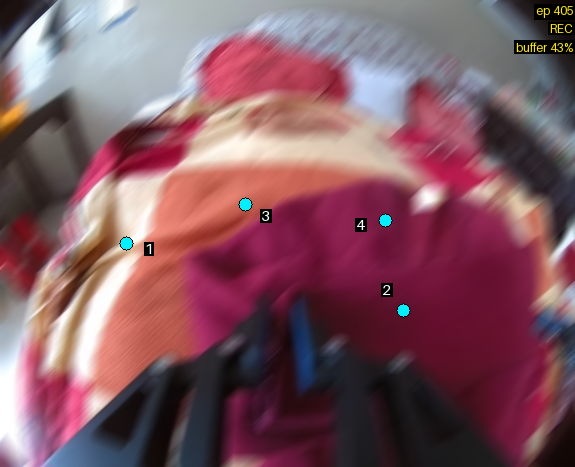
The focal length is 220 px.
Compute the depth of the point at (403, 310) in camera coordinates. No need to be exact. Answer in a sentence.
Its depth is about 13 centimeters.
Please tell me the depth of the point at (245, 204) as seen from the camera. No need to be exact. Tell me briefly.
Somewhere near 19 centimeters.
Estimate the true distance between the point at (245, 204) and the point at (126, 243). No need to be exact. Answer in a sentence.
The distance is about 12 centimeters.
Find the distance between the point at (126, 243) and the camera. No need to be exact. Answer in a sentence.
That's 17 centimeters.
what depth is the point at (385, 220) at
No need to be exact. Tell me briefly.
About 17 centimeters.
